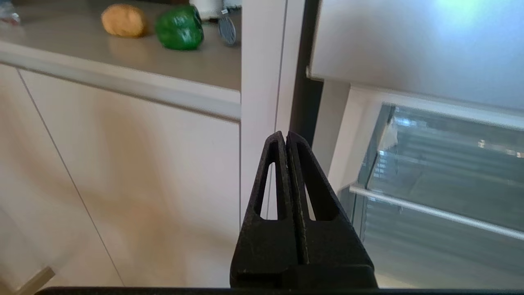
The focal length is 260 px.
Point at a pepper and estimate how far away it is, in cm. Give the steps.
Position in the image: (179, 30)
Edges: (156, 32), (201, 25)
Size in the image = √((201 − 156)² + (32 − 25)²) = 46 px
Actual size ≈ 7.8 cm
Distance from the camera = focal length × actual size ÷ size in the image = 260 × 7.8 ÷ 46 = 44.1 cm
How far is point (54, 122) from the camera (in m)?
0.512
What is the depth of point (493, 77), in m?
0.165
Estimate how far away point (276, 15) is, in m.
0.273
